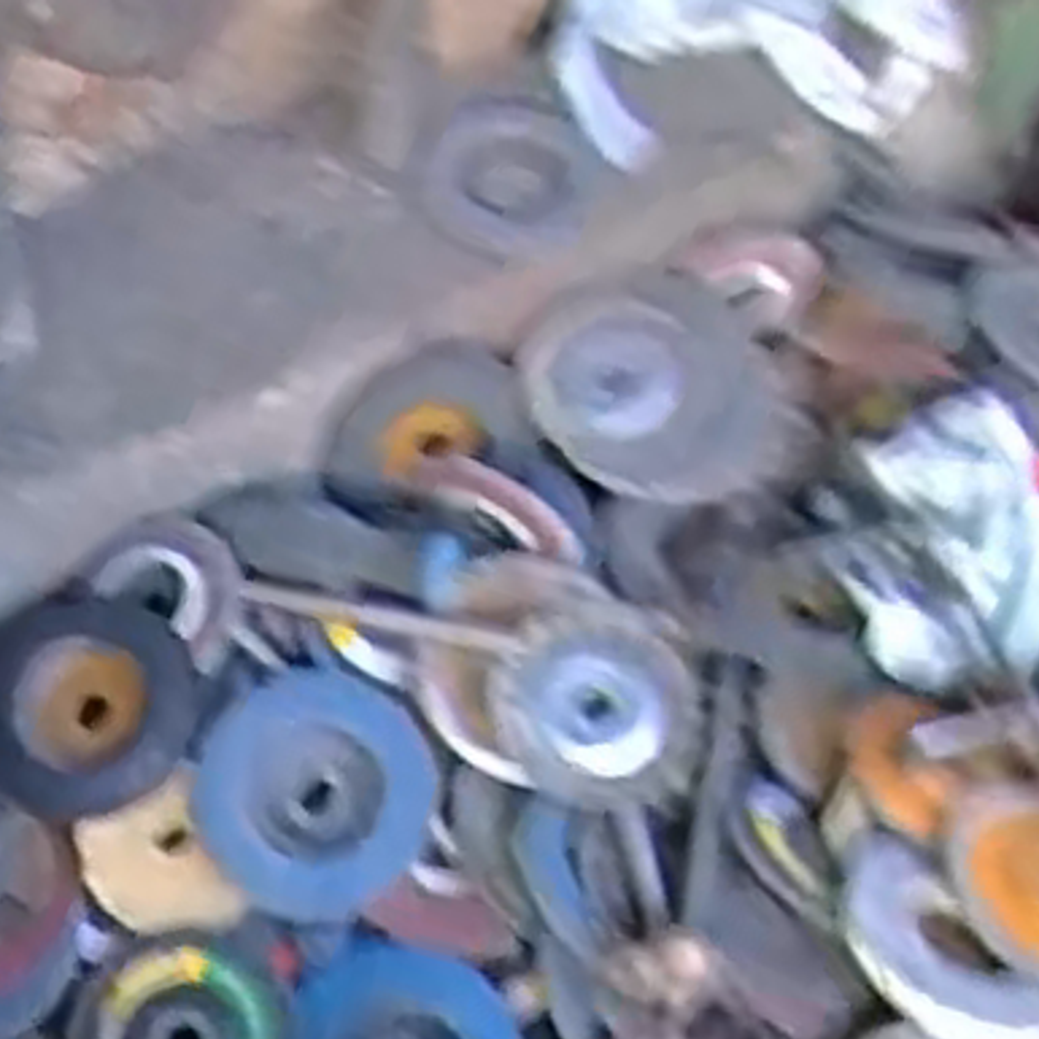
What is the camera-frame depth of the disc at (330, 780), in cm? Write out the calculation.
Edges: (314, 668), (314, 923)
True size parallel to the image plane ~ 10.5 cm
Apparent size = 923 - 668 = 255 px
Focal length ~ 1880 px
Depth = focal length * true size / apparent size = 1880 * 10.5 / 255 = 77.4 cm
